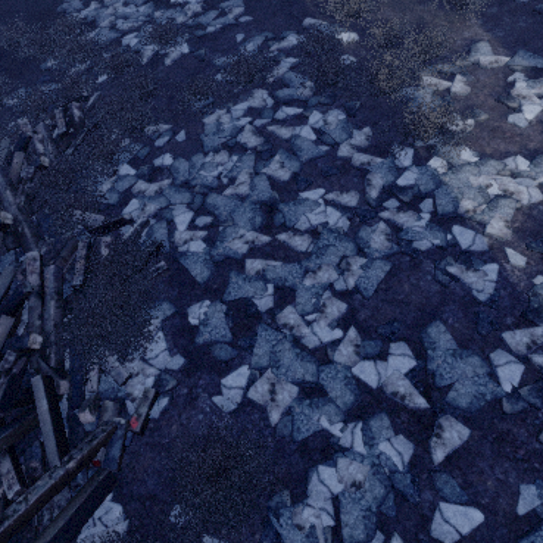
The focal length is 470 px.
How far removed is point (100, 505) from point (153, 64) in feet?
27.3

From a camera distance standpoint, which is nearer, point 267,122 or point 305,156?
point 305,156

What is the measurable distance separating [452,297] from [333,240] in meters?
1.66

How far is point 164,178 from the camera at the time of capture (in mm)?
7731

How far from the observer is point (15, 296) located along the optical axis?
6.02 metres

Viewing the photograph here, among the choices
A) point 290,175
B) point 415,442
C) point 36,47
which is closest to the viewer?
point 415,442

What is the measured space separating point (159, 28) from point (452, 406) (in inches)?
365

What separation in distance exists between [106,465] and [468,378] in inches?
162

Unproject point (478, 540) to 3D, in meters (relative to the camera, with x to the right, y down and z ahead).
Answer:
(1.90, 2.48, 4.68)

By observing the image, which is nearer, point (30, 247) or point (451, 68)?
point (30, 247)

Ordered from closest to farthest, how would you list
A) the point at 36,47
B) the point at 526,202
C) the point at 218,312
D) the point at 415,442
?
the point at 415,442, the point at 218,312, the point at 526,202, the point at 36,47

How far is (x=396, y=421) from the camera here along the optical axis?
5.31m

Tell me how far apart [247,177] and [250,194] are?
1.24 ft

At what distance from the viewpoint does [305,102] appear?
8334 mm

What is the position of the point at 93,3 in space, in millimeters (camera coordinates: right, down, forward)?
(-4561, -6850, 11326)

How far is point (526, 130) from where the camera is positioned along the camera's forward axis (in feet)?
24.3

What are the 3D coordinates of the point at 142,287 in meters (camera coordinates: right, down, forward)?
(-1.76, 0.20, 6.24)

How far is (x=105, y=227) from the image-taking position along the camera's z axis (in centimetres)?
701

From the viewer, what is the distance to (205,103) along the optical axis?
27.4 feet

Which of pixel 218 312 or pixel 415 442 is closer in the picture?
pixel 415 442

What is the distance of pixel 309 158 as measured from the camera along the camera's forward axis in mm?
7506

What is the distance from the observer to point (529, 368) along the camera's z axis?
5482mm

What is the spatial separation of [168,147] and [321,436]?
5437 millimetres
